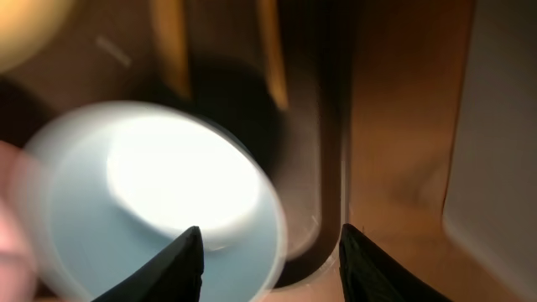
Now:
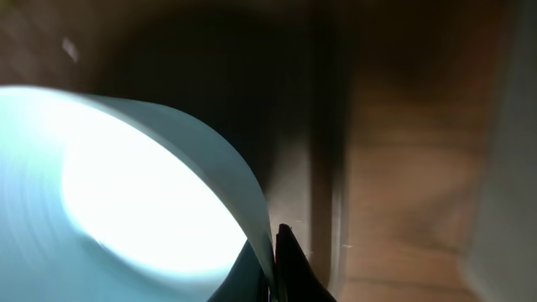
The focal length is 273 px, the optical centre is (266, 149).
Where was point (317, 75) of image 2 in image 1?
[323, 66]
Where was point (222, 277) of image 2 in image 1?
[251, 234]
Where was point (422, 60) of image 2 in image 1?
[405, 51]
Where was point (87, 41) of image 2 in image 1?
[133, 44]
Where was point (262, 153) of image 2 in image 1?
[280, 130]
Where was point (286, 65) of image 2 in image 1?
[298, 58]
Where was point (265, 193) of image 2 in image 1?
[283, 164]
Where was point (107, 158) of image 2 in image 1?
[154, 140]
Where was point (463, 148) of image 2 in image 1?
[440, 119]
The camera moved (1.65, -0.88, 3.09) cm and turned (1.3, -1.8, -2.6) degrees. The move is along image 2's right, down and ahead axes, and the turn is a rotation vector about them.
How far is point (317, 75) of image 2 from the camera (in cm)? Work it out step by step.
In image 1: (323, 66)
Lens distortion: small
Corrected for the turn = (323, 66) rotated by (-1.3, 1.8, 2.6) degrees = (335, 75)
Parallax in x = 335 - 317 = 18 px
Pixels from centre = 335 - 266 = 69 px
Depth = (focal length * move right - pixels from centre * move ahead) / parallax = (273 * 1.65 - 69 * 3.09) / 18 = (450.45 - 213.21) / 18 = 237.24 / 18 = 13.2 cm
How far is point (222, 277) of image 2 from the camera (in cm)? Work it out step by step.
In image 1: (251, 234)
Lens distortion: small
Corrected for the turn = (251, 234) rotated by (-1.3, 1.8, 2.6) degrees = (256, 240)
Parallax in y = 240 - 277 = -37 px
Pixels from centre = 240 - 149 = 91 px
Depth = (focal length * move down - pixels from centre * move ahead) / parallax = (273 * (-0.88) - 91 * 3.09) / (-37) = (-240.24 - 281.19) / (-37) = -521.43 / (-37) = 14.1 cm
